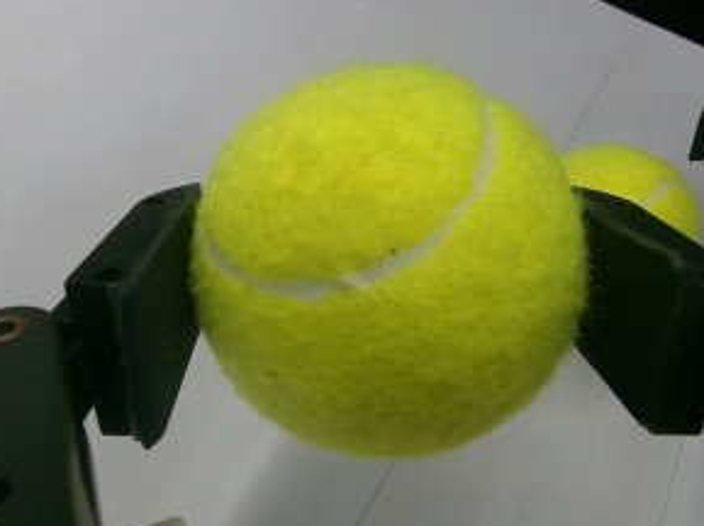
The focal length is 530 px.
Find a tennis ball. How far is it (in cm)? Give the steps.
Position in the image: (617, 169)
Endpoints: (574, 151), (698, 208)
Span in pixels = √((698 - 574)² + (208 - 151)²) = 136 px
Real span ≈ 4.7 cm
Distance from the camera = focal length × real span / span in pixels = 530 × 4.7 / 136 = 18.3 cm
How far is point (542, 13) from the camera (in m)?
0.336
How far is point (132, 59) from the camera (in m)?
0.268
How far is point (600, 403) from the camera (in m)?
0.209
